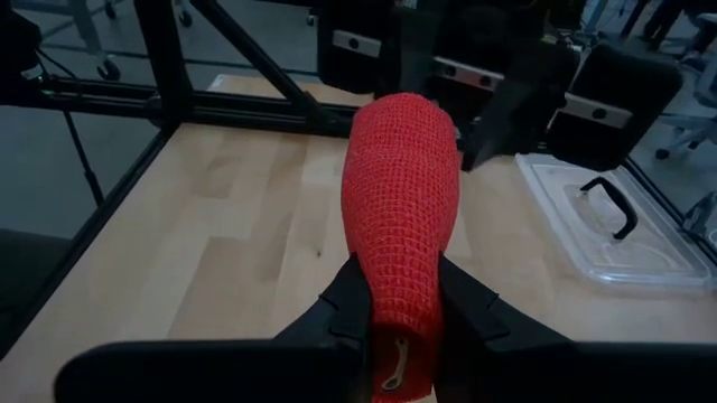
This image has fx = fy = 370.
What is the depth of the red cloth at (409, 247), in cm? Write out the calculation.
Physical size: about 2.7 cm
Endpoints: (348, 247), (445, 247)
Size in pixels = 445 - 348 = 97 px
Distance from the camera = focal length * physical size / size in pixels = 370 * 2.7 / 97 = 10.3 cm
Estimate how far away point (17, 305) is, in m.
0.327
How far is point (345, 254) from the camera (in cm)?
41.2
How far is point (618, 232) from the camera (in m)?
0.470
